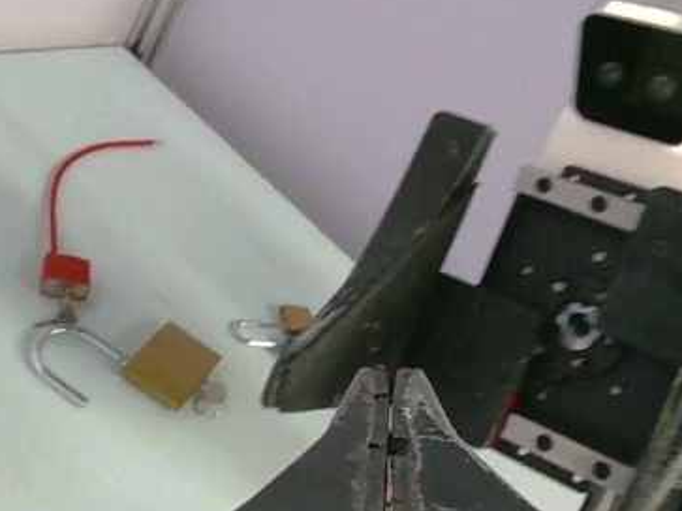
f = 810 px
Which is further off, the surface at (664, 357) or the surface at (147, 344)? The surface at (147, 344).
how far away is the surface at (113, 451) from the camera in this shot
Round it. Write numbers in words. Fifty-five centimetres.
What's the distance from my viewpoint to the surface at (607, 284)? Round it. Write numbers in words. Twenty-five centimetres.
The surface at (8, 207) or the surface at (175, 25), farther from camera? The surface at (175, 25).
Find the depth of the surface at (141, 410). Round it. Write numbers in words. Fifty-eight centimetres.
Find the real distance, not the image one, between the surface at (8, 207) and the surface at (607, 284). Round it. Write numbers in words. Fifty-four centimetres.
